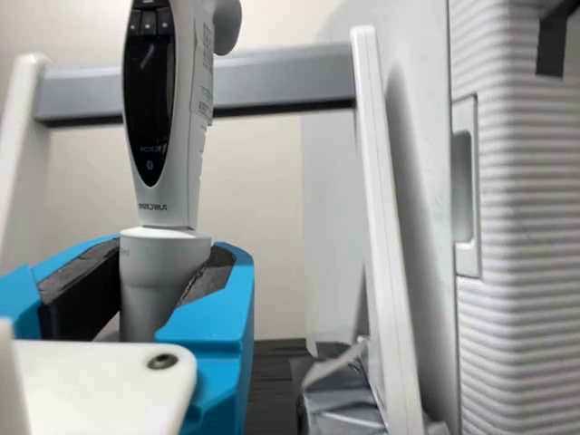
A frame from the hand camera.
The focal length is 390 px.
Input: Compare the depth of the surface at (422,264) and the pipette @ (167,118). Which is farther?
1) the pipette @ (167,118) 2) the surface at (422,264)
Output: 2) the surface at (422,264)
Input: Which object has the greater depth, the surface at (227,220) or the surface at (561,72)?
1) the surface at (227,220) 2) the surface at (561,72)
Output: 1) the surface at (227,220)
Input: Is the surface at (508,410) or the surface at (432,82) the nearer one?
1) the surface at (432,82) 2) the surface at (508,410)
Output: 2) the surface at (508,410)
